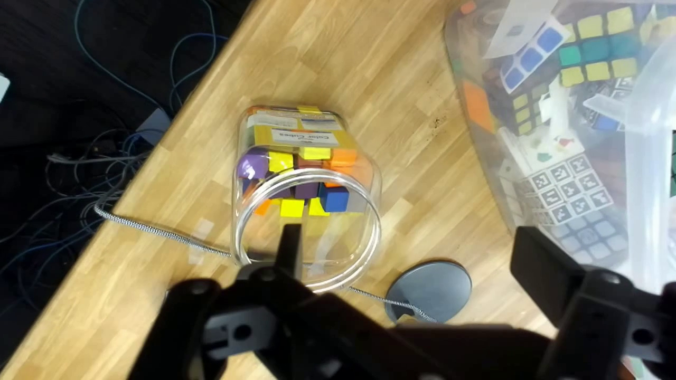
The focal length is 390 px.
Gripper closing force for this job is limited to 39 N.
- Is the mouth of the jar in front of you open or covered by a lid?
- Open, with no lid
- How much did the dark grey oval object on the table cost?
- I can't tell its price from a photo.
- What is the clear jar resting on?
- The clear jar is resting on a wooden tabletop.
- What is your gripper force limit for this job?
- 39 N
- I'd like the distance from the camera to the point at (523, 89).
- Looks like 340 mm.
- For this photo, is the point at (44, 224) or the jar at (309, 153) closer to the camera?
- That's the jar at (309, 153).
